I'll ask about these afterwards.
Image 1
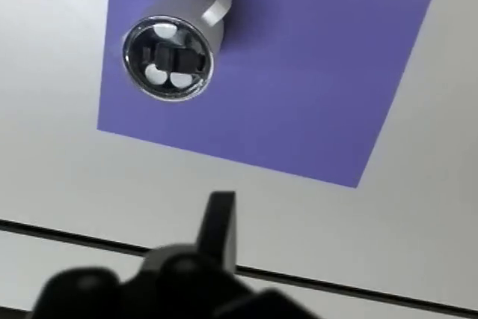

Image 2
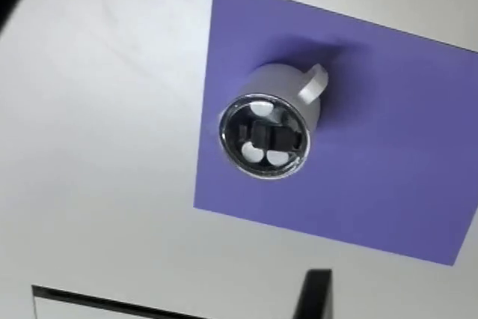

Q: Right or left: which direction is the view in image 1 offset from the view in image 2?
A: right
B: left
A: A
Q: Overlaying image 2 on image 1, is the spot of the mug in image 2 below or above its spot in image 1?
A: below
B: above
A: A
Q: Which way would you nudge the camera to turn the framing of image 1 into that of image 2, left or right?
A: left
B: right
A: A
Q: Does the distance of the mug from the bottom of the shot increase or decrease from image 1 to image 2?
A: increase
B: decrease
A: B
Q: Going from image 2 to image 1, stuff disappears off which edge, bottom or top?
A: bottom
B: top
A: B
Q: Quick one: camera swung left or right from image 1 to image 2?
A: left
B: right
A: A
